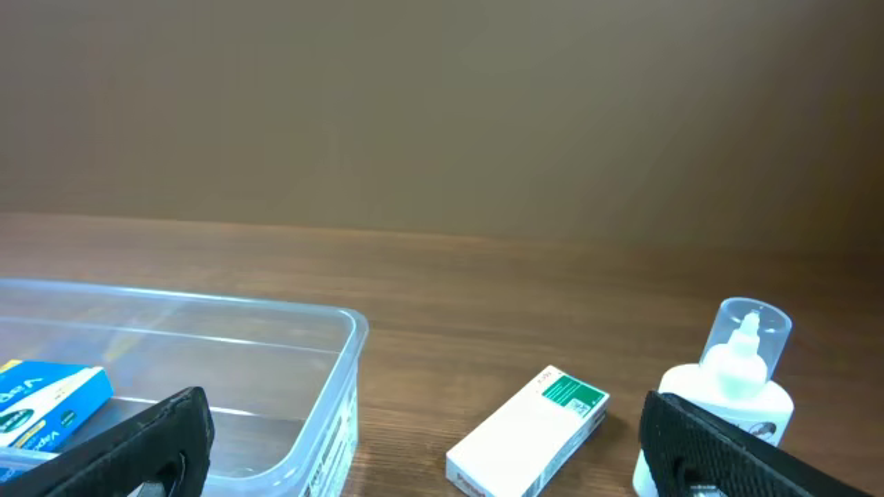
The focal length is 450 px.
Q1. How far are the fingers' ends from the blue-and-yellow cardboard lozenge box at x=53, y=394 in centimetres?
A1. 33.7 centimetres

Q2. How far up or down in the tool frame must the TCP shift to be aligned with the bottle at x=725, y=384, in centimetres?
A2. Down 8.4 centimetres

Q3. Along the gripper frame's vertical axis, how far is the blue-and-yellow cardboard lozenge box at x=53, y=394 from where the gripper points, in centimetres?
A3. Down 14.4 centimetres

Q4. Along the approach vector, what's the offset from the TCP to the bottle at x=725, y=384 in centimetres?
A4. 10.3 centimetres

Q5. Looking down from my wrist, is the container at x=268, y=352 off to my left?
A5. Yep

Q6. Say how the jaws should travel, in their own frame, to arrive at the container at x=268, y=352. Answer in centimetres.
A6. Left 11.6 centimetres, down 12.0 centimetres and forward 17.3 centimetres

